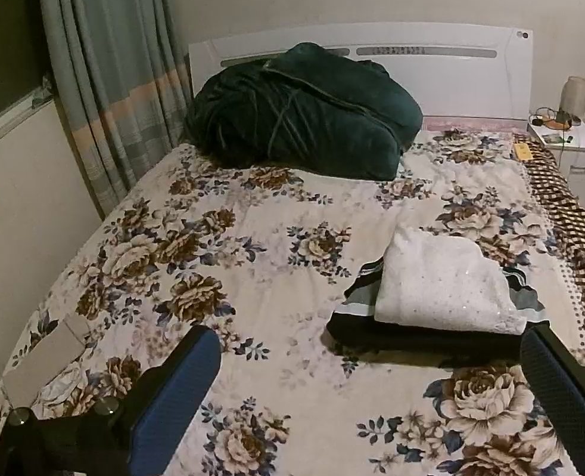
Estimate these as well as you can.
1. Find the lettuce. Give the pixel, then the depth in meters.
I can't see the lettuce here.
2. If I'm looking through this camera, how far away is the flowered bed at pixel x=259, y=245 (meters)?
Measured from the camera, the flowered bed at pixel x=259, y=245 is 1.00 m away.
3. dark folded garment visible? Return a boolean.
true
